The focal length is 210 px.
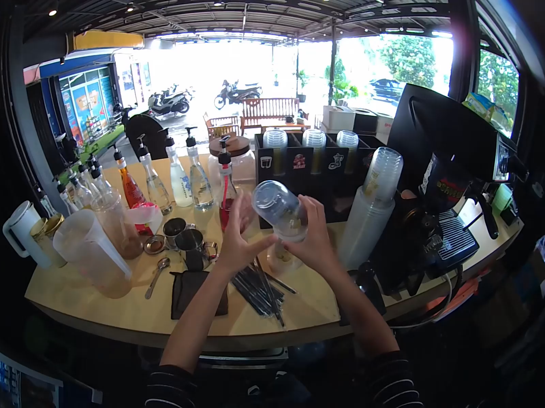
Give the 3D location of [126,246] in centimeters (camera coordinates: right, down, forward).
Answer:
(-44.1, 12.9, 51.3)

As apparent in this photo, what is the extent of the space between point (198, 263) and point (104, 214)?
0.291 metres

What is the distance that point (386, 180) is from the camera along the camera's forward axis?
369 millimetres

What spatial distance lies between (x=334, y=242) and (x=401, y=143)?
0.382 metres

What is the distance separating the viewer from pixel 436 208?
334mm

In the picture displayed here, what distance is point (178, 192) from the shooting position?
0.648 metres

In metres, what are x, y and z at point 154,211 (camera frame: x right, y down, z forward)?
(-0.364, 0.021, 0.573)

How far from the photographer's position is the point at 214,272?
12.92 inches

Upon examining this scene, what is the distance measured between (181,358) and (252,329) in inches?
7.22

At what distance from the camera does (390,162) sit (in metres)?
0.359

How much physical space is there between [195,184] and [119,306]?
42.8cm

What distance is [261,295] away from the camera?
44.4 cm

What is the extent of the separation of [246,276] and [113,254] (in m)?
0.309

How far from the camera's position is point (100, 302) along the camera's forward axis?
36.3 centimetres

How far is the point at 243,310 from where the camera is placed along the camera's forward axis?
0.425 m

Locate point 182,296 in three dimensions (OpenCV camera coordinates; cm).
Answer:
(-20.9, 21.9, 42.5)

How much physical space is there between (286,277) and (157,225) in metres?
0.426

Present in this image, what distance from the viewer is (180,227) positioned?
547mm
